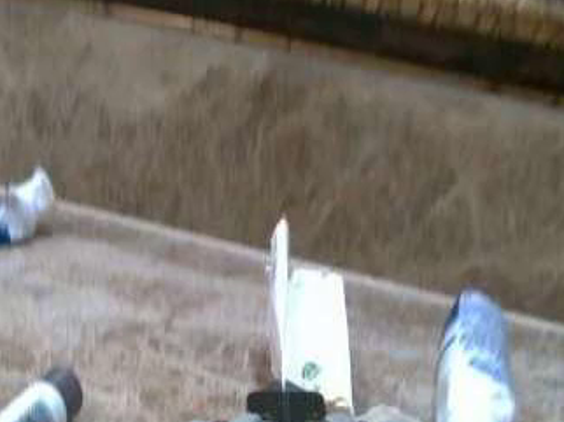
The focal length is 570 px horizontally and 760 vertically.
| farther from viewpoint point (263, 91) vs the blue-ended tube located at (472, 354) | Point (263, 91). |
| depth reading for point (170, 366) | 31.6 cm. |
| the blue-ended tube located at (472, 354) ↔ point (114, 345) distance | 19.6 cm. |
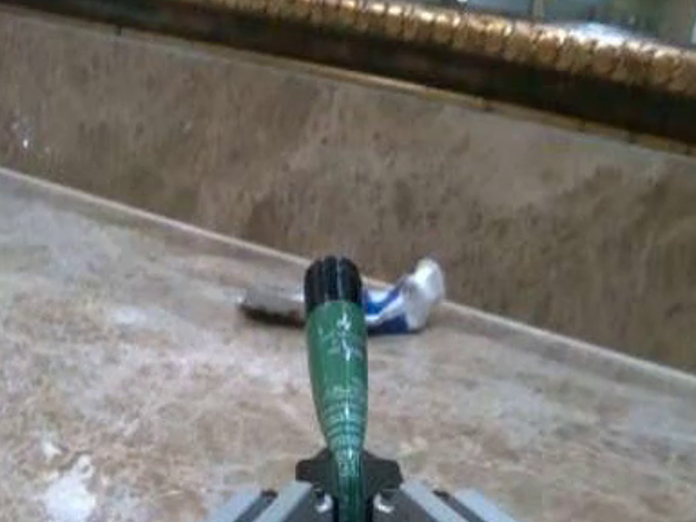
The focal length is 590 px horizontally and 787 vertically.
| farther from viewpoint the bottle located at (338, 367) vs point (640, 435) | Point (640, 435). |
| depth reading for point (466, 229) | 49.4 cm. |
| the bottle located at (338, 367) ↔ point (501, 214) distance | 29.7 cm. |
